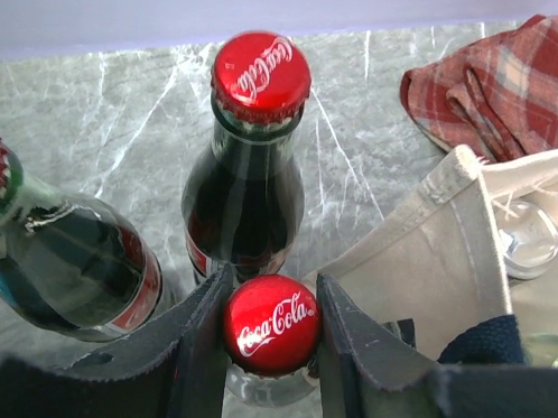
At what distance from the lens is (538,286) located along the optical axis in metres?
0.320

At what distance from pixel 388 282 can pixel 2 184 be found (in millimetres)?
198

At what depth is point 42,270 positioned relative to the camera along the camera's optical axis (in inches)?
6.18

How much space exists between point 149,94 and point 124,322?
0.279 meters

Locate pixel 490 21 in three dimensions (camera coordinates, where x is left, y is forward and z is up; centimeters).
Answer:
(-25.7, 53.0, 22.7)

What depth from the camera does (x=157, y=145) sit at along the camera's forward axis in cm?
41.7

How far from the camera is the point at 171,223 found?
0.393 m

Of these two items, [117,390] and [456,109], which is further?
[456,109]

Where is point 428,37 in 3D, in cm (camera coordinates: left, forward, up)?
(-17.3, 50.8, 19.8)

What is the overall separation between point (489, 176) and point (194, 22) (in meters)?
0.373

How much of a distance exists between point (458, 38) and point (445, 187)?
16.89 inches

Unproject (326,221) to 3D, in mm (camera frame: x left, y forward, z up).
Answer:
(-45, 413, -12)

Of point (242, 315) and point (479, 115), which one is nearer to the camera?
point (242, 315)

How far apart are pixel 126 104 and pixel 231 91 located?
34.5cm

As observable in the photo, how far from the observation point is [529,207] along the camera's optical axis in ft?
0.898

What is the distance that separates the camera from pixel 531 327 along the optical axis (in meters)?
0.339

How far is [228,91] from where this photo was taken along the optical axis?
0.117 meters

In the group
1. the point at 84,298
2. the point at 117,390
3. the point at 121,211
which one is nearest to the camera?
the point at 117,390

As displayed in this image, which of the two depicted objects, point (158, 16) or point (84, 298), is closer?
point (84, 298)

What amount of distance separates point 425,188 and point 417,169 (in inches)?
11.37

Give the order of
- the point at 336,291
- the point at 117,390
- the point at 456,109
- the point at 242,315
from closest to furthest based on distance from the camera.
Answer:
the point at 117,390 < the point at 242,315 < the point at 336,291 < the point at 456,109

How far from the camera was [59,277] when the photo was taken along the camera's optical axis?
0.163 meters

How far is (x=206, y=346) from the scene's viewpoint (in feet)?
0.272
